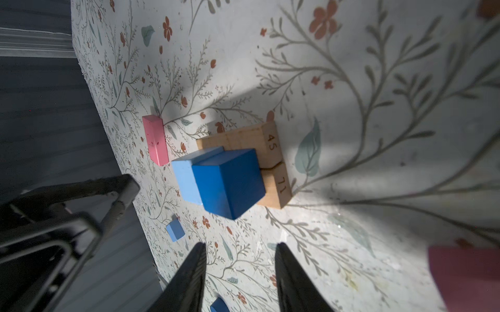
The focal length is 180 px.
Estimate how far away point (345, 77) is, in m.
0.078
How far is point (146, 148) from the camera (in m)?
0.305
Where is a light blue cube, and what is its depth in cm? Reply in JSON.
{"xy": [174, 228], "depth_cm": 29.2}
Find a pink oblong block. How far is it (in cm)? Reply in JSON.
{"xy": [151, 121], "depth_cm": 21.9}
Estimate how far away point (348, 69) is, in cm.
7.7
